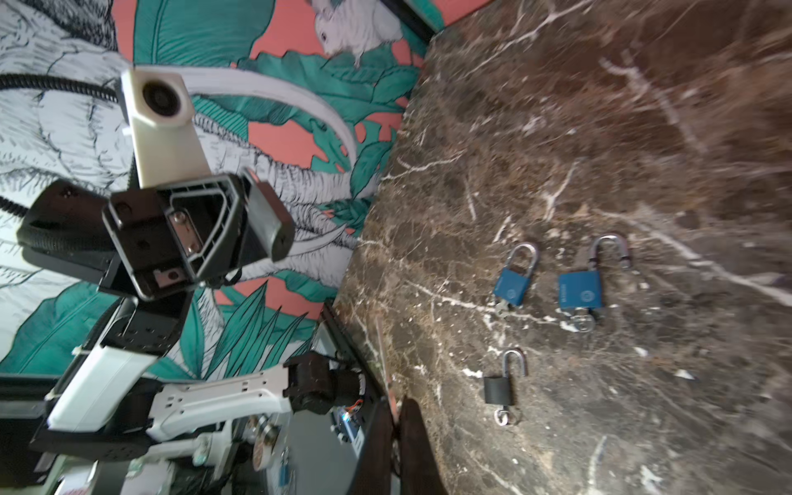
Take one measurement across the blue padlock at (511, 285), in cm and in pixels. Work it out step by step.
True span ≈ 9.2 cm
Endpoints: (500, 314), (529, 242)
Span in the image = √((529 − 500)² + (314 − 242)²) = 78 px
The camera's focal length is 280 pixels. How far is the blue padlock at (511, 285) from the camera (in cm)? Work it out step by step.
Distance from the camera = focal length × true span ÷ span in the image = 280 × 9.2 ÷ 78 = 33.0 cm
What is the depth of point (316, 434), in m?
0.66
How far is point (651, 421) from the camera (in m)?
0.22
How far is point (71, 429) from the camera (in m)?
0.34
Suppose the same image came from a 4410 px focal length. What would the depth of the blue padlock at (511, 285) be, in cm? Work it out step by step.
Distance from the camera = focal length × true span ÷ span in the image = 4410 × 9.2 ÷ 78 = 520.2 cm
